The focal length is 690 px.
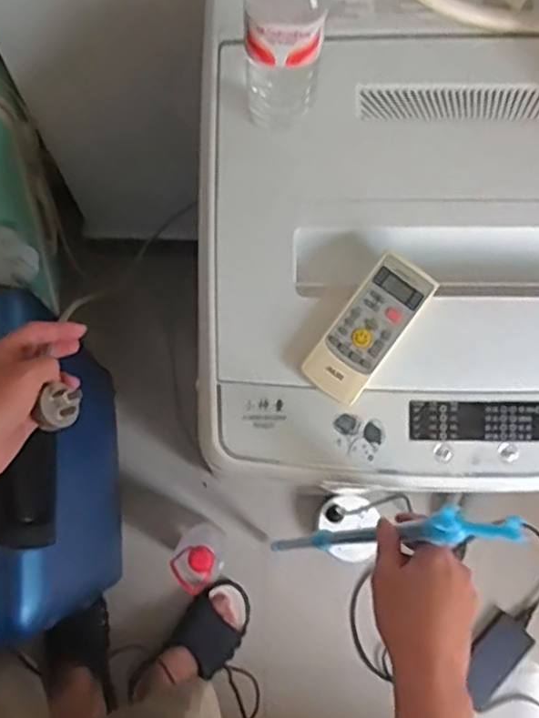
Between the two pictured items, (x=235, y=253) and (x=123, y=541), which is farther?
(x=123, y=541)

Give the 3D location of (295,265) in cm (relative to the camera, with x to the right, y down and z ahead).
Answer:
(2.3, -8.4, 60.5)

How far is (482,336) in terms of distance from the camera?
614 millimetres

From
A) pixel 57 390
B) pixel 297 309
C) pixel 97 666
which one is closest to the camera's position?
pixel 57 390

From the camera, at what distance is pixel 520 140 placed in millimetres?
647

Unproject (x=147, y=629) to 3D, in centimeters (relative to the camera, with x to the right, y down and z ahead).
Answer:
(-23.9, 52.6, 137.4)

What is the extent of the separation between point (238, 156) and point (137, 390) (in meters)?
0.93

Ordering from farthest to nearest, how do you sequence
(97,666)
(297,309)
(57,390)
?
(97,666), (297,309), (57,390)

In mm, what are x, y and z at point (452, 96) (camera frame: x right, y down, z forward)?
(175, -252, 649)

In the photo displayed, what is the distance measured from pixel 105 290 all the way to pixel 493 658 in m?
1.06

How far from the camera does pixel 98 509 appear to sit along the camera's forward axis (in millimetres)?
1217

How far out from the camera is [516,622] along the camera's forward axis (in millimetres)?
1415

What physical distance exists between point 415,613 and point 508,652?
39.58 inches

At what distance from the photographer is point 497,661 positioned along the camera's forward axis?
1394 mm

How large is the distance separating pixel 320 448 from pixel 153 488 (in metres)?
0.95

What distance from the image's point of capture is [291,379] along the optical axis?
1.985 ft

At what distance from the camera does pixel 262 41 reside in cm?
49.0

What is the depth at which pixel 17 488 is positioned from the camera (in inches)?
30.87

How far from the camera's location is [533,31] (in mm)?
656

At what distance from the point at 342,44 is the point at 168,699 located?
76.8cm

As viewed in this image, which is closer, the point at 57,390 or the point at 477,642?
the point at 57,390

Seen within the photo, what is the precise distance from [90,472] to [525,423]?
75.2 centimetres

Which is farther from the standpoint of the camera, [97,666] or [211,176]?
[97,666]
